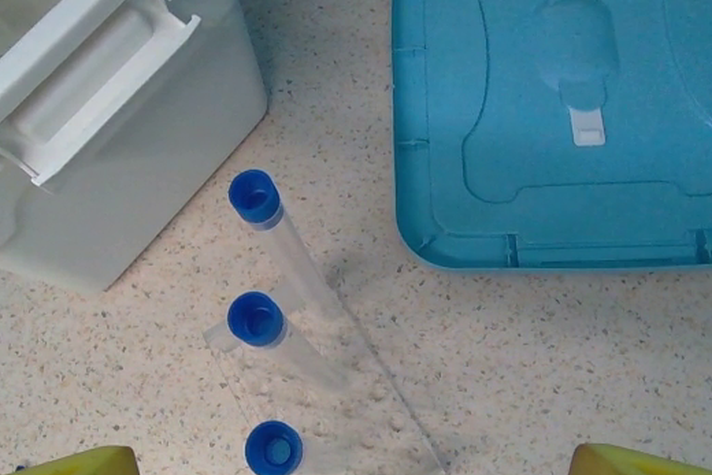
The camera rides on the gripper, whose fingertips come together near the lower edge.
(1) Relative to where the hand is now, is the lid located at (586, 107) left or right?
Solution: Right.
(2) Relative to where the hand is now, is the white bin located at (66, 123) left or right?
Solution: Left.
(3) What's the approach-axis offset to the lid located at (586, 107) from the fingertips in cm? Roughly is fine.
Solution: 29 centimeters.
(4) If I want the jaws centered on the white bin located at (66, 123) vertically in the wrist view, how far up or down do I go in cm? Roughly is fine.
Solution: Up: 3 centimeters.
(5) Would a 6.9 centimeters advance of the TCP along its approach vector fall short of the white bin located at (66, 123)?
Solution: Yes.
